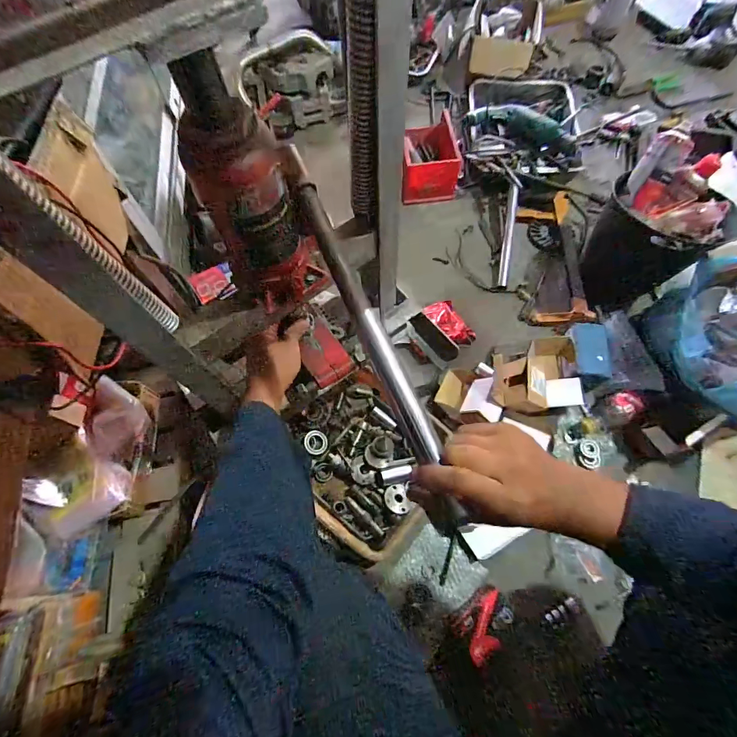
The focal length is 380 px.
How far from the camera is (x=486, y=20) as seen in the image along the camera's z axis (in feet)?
3.784

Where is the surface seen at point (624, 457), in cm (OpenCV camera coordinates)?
(49.1, 17.1, 73.1)

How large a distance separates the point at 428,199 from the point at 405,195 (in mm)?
61

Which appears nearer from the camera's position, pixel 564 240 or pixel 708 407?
pixel 708 407

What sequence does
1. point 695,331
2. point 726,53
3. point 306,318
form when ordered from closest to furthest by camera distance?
point 306,318, point 695,331, point 726,53

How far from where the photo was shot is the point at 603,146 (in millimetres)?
1068

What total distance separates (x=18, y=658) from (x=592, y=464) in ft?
2.900

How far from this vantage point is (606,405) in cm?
75.1

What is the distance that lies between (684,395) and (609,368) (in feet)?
0.414

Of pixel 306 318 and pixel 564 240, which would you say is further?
pixel 564 240

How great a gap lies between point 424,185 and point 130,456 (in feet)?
2.891

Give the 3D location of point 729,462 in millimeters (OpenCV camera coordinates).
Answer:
(678, 176, 717)

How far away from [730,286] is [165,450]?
0.984 metres

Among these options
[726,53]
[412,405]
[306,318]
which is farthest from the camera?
[726,53]

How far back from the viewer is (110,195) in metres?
0.465

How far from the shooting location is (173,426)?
0.693 metres

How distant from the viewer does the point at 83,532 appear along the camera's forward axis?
1.802 feet

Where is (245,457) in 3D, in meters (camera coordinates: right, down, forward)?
(-0.219, 0.160, 0.682)

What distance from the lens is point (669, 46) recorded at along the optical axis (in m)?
1.341

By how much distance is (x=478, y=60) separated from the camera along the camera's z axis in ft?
3.676

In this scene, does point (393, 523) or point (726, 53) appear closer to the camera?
point (393, 523)

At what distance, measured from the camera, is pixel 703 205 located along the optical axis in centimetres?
68.7

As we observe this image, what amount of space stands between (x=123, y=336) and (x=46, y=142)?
0.339 m
